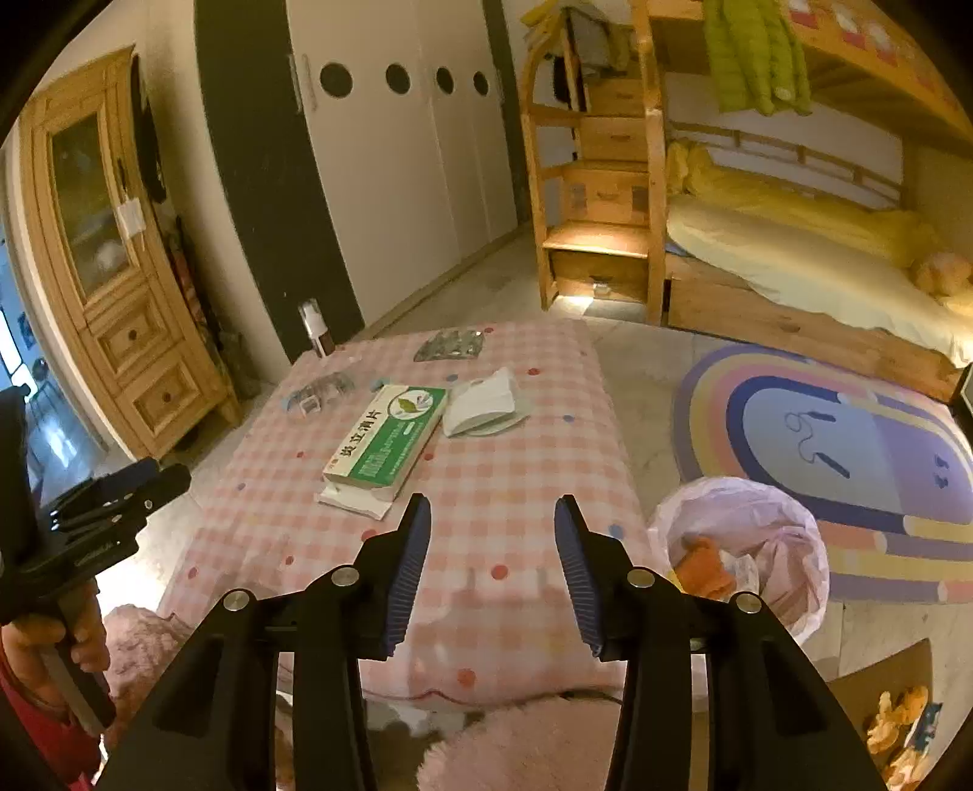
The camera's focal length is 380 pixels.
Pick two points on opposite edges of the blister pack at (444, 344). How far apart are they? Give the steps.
Physical size ≈ 8.9 cm
Endpoints: (420, 346), (483, 343)
Size in pixels = √((483 − 420)² + (346 − 343)²) = 63 px
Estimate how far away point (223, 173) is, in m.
0.72
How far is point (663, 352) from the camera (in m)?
1.15
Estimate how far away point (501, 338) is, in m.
0.51
